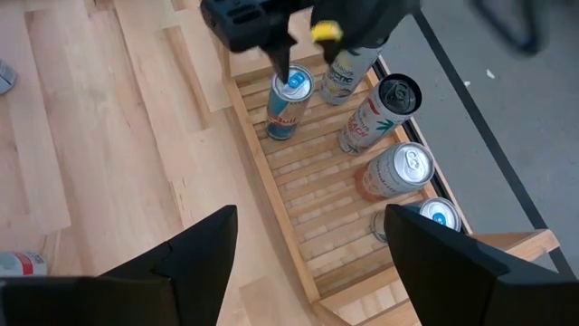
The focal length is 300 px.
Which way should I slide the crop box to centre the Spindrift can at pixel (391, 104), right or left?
Right.
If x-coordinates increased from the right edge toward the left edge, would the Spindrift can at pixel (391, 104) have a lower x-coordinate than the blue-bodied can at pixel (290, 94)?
Yes.
